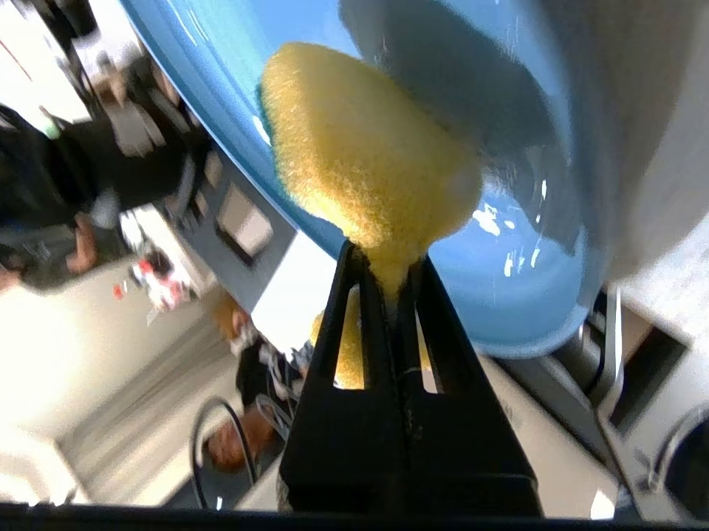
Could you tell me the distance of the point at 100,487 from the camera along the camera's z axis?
11.884 feet

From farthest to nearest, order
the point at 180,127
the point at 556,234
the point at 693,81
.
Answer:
the point at 180,127 → the point at 556,234 → the point at 693,81

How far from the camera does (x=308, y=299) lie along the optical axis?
372mm

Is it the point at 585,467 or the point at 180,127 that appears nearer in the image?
the point at 585,467

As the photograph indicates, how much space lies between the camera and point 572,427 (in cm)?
31.7

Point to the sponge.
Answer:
(365, 155)

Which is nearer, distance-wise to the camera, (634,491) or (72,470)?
(634,491)

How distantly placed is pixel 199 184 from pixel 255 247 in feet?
0.237

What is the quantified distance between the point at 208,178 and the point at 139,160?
0.061 metres

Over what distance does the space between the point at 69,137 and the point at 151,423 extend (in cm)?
403.3

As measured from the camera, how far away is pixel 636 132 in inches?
3.90

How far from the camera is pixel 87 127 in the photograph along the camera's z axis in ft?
1.106

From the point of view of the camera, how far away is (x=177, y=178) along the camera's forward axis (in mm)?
385

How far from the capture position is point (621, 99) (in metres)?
0.097

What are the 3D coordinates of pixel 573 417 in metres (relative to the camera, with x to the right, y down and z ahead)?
(0.147, 0.102, 0.323)

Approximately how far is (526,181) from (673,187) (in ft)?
0.107

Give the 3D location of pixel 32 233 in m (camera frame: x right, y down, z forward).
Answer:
(-0.209, -0.021, 0.300)

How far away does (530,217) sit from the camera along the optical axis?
133 mm
